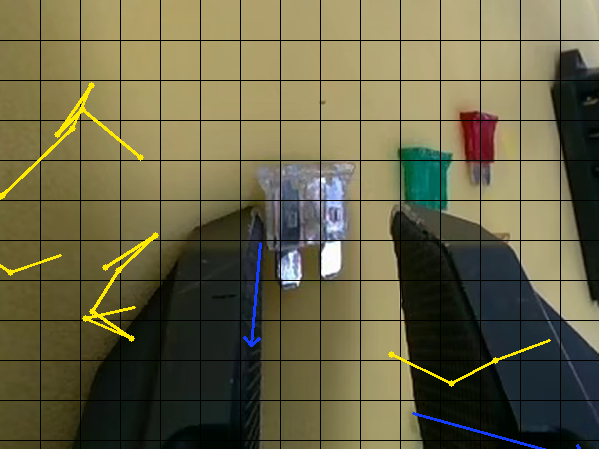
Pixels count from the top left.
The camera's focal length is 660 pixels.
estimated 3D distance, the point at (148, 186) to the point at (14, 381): 3 cm.
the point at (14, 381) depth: 7 cm.
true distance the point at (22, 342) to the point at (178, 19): 5 cm.
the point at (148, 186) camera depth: 8 cm.
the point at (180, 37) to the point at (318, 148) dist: 3 cm.
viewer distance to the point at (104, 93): 8 cm.
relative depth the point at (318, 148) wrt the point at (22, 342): 4 cm.
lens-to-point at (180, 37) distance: 9 cm.
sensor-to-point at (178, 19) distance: 9 cm.
